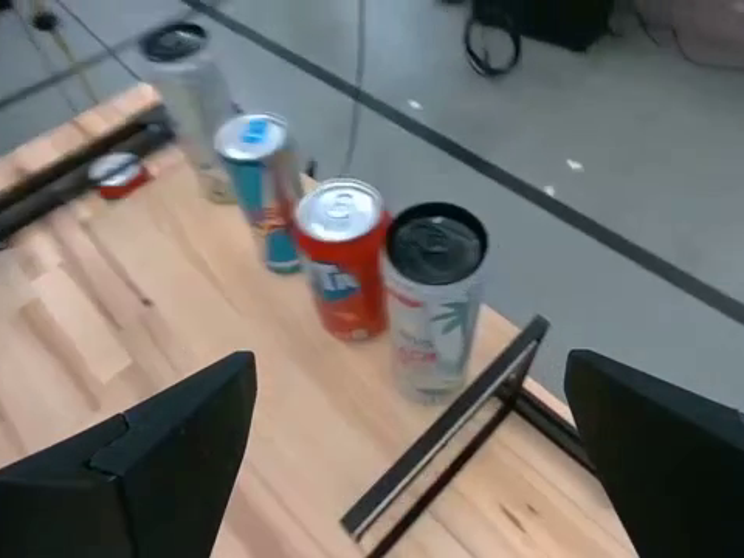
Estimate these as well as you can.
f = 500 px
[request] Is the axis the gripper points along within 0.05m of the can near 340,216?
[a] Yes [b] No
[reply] a
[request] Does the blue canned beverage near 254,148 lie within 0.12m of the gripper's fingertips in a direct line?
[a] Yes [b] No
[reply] b
